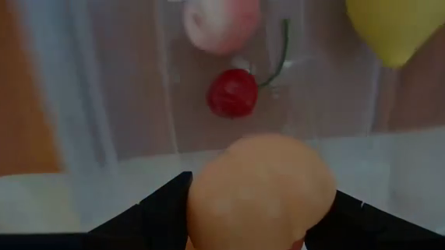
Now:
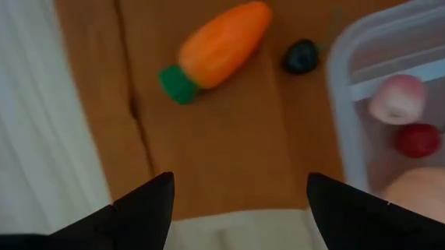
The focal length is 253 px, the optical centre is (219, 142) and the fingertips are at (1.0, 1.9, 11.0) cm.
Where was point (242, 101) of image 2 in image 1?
out of view
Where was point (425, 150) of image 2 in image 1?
[242, 107]
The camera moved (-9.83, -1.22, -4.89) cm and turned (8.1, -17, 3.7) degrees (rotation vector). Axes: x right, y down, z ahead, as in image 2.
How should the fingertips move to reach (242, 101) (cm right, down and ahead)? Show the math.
Match in image 1: out of view, so can't triangulate
Depth by eye ≈ 20.0 cm
Right of the camera = (x − centre x) × depth / focal length = (242 − 219) × 20.0 / 253 = 1.8 cm
Down from the camera = (y − centre y) × depth / focal length = (101 − 142) × 20.0 / 253 = -3.2 cm
Offset = (right, down, depth) − fingertips = (1.8, -3.2, 20.0) − (1.0, 1.9, 11.0) = (0.8, -5.1, 9.0) cm
Would the fingertips close on that exact spot? no
